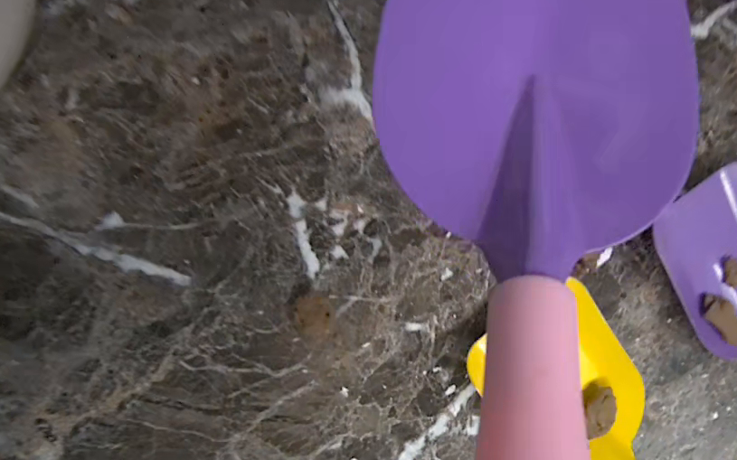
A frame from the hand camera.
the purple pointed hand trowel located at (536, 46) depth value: 5 in.
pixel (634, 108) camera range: 4 in.
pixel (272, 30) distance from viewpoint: 13 in.
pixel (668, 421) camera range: 11 in.
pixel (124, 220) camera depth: 12 in.
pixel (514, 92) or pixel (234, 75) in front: Pixel (514, 92).
